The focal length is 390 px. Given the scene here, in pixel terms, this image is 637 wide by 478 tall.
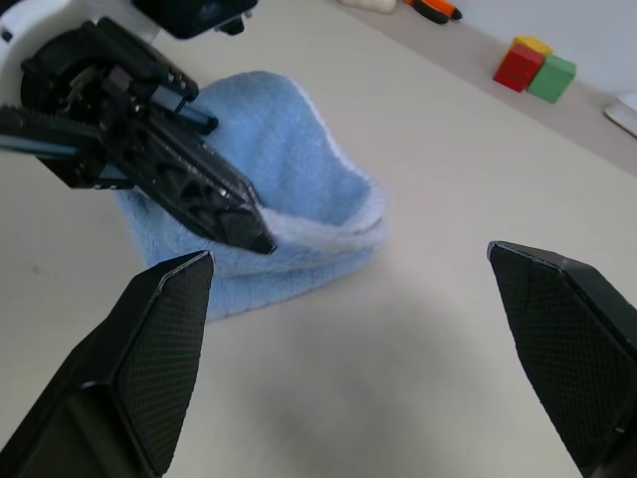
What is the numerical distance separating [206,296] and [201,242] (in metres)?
0.102

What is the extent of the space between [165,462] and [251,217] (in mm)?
79

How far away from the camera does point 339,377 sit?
0.613 ft

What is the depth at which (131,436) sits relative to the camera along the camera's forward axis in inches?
2.34

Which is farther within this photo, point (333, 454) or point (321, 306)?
point (321, 306)

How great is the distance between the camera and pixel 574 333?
69mm

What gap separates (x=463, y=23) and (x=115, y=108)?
64.6 centimetres

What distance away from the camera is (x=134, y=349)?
6.1 centimetres

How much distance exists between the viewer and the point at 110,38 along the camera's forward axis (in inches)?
5.11

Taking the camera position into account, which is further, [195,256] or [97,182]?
[97,182]

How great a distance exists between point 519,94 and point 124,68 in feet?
1.596

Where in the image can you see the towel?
(270, 213)

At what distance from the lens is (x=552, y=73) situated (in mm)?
469

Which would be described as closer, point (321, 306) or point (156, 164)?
point (156, 164)

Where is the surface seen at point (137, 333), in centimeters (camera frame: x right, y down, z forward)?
(-2.9, 1.5, 6.3)

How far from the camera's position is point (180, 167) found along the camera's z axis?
13.3cm

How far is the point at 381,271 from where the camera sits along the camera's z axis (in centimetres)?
23.0

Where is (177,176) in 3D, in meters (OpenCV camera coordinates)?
(-0.047, -0.021, 0.134)
